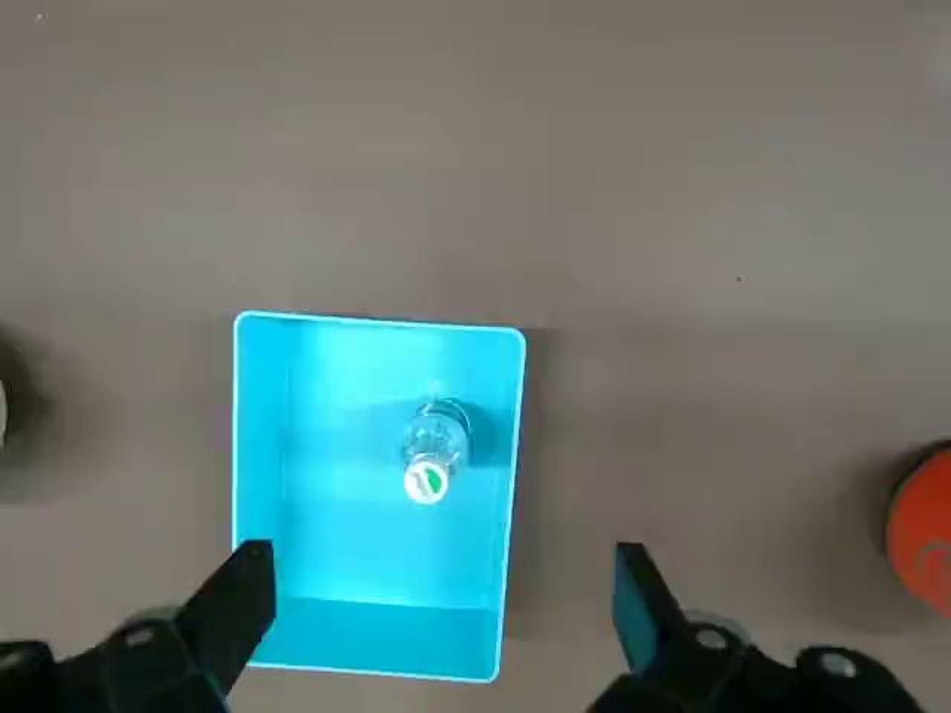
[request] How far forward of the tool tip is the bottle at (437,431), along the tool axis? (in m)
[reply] 0.370
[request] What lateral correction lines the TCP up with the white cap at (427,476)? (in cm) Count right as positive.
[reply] -3.4
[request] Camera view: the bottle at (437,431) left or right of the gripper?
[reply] left
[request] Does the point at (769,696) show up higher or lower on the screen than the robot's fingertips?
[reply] lower
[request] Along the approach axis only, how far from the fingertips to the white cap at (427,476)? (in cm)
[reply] 26.1
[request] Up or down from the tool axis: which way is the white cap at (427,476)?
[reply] down
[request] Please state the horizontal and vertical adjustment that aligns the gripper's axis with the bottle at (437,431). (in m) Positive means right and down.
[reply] [-0.035, 0.058]
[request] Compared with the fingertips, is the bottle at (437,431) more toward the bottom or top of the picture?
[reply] top
